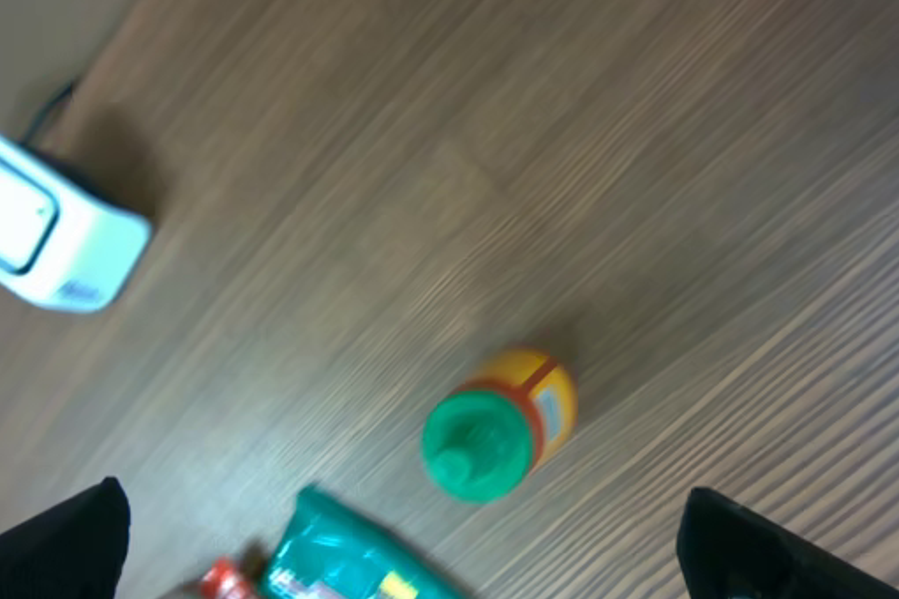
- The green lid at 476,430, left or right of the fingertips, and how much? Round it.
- Right by 1 inch.
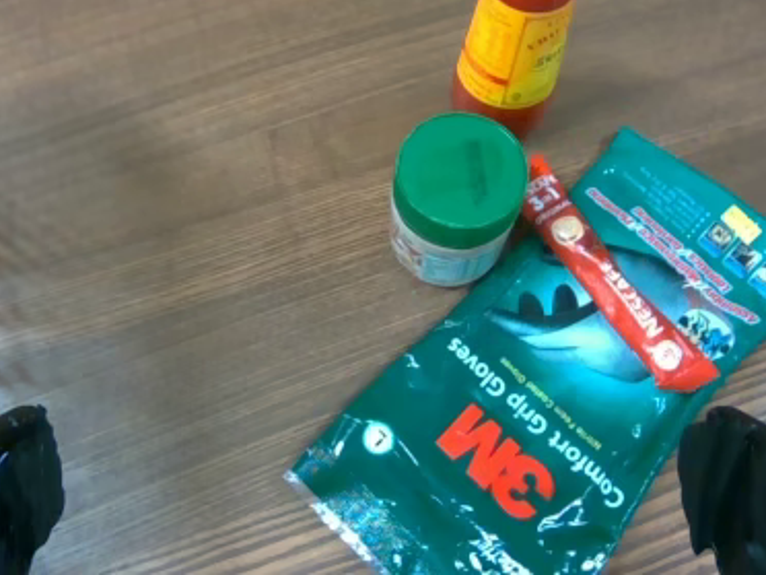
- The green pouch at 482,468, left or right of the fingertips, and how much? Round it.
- Right by 2 inches.
